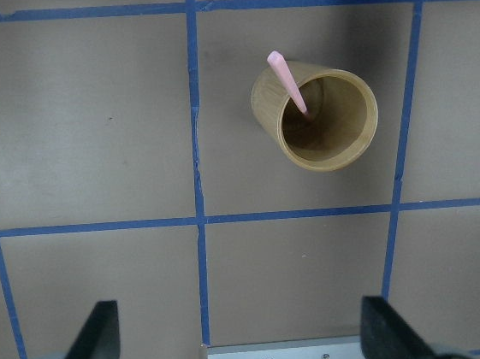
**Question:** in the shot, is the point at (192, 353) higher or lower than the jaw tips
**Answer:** lower

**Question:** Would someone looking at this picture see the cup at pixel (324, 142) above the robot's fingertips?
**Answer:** yes

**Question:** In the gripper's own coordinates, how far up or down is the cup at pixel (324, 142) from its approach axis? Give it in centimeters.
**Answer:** up 5.4

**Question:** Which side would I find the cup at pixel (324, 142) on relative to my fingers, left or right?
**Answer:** right

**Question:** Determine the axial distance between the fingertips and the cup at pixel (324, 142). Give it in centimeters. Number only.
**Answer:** 21.7

